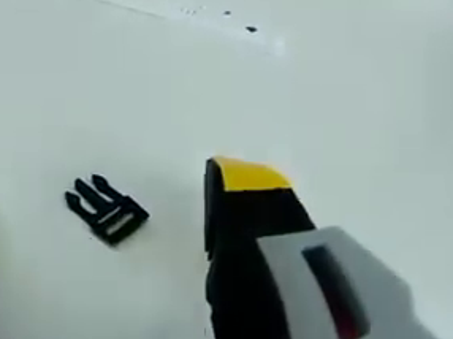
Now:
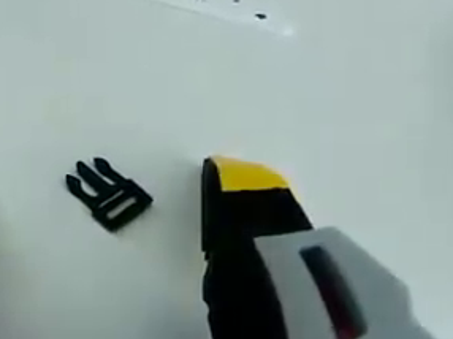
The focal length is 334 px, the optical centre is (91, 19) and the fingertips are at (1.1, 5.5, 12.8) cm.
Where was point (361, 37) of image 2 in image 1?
[352, 50]
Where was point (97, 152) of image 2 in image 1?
[94, 170]
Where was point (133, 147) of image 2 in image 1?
[130, 163]
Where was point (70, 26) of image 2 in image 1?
[63, 39]
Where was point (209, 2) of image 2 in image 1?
[200, 14]
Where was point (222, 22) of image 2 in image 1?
[216, 35]
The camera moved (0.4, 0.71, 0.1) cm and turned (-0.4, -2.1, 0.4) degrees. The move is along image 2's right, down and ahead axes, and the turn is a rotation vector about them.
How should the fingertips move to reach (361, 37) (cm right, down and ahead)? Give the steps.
In image 1: (352, 50)
Lens distortion: too large to triangulate
Depth by eye ≈ 21.6 cm
Right of the camera ≈ 23.2 cm
Down from the camera ≈ 1.5 cm
From the fingertips = (right, down, depth) - fingertips = (23.2, 1.5, 21.6) - (1.1, 5.5, 12.8) = (22.1, -4.0, 8.8) cm
Between the fingers? no
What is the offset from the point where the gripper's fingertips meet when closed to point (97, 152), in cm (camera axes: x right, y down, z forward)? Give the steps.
In image 1: (94, 170)
Lens distortion: too large to triangulate
Depth by eye ≈ 13.4 cm
Right of the camera ≈ 0.3 cm
Down from the camera ≈ 5.7 cm
From the fingertips = (right, down, depth) - fingertips = (0.3, 5.7, 13.4) - (1.1, 5.5, 12.8) = (-0.8, 0.2, 0.6) cm
Between the fingers? maybe
